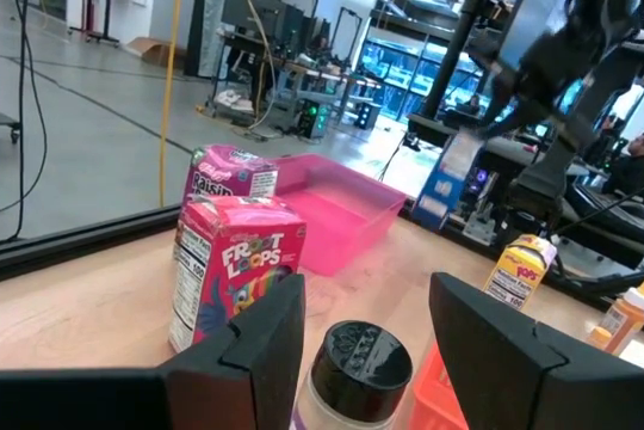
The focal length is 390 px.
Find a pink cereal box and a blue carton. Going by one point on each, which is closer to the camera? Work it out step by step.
Pink cereal box: at (242, 233), depth ~ 24.0 cm
Blue carton: at (435, 203), depth ~ 47.7 cm
Compare the depths: 24.0 < 47.7
Closer: pink cereal box
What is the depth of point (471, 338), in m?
0.081
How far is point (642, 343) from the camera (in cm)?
55.7
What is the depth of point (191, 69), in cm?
548.1
